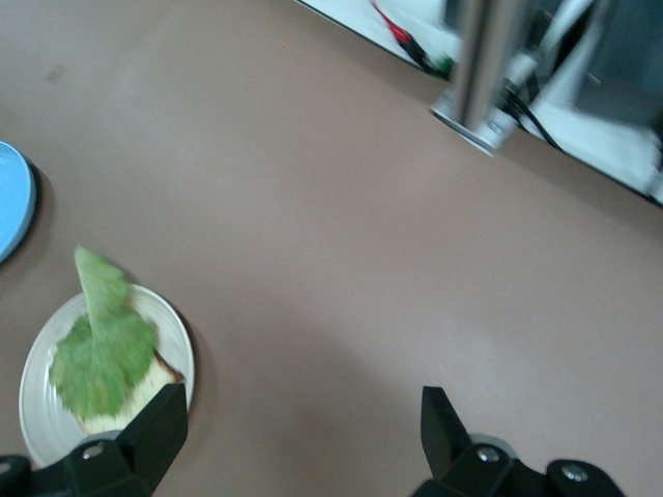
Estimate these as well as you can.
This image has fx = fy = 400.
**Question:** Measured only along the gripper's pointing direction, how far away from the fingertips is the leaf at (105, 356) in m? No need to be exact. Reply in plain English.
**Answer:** Only counting the approach direction, the leaf at (105, 356) is forward of the fingertip plane by 0.24 meters.

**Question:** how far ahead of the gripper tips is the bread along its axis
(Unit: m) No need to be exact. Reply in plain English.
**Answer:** The forward offset of the bread from the gripper's fingertips along the gripper's axis is 0.23 meters.

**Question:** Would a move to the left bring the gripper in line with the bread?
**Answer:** yes

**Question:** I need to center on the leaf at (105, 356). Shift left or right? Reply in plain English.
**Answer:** Relative to my fingers, the leaf at (105, 356) is on my left.

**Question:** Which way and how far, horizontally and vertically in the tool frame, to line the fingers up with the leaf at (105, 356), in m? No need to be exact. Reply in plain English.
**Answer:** To line the gripper up with the leaf at (105, 356) in its own frame, it should move 0.22 meters left and 0.08 meters down.

